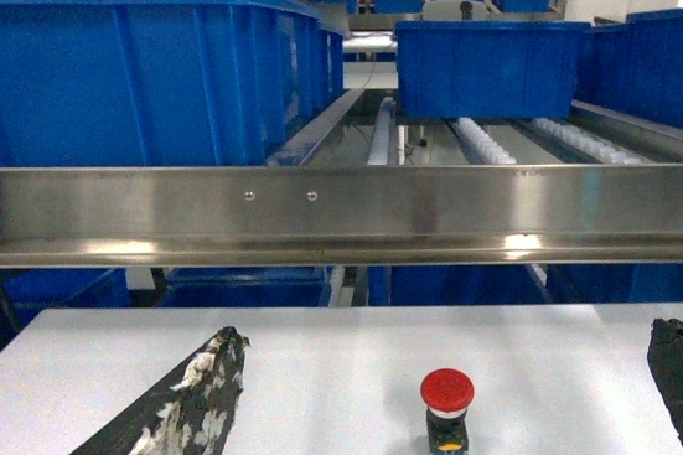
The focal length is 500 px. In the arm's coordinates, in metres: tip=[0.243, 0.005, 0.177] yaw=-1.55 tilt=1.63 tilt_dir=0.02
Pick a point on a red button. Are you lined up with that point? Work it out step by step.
Red button: pixel (446, 413)
Spot straight below the gripper: below the image
Gap right in the image ~ 0.020 m
Gap up in the image ~ 0.172 m
Image right, in the arm's axes = (cos(yaw), sin(yaw)) = (cos(-1.55), sin(-1.55)) = (0.021, -1.000)
Image up, in the arm's axes = (-sin(yaw), cos(yaw)) = (1.000, 0.021)
Move = gap right * image right + gap up * image up = 0.020 * (0.021, -1.000) + 0.172 * (1.000, 0.021) = (0.172, -0.016) m
Goal = tip + move = (0.243, 0.005) + (0.172, -0.016) = (0.415, -0.011) m
Distance to move = sqrt(0.172**2 + (-0.016)**2) = 0.173 m
Lined up (within 0.02 m)? 0.173 >= 0.02, so no
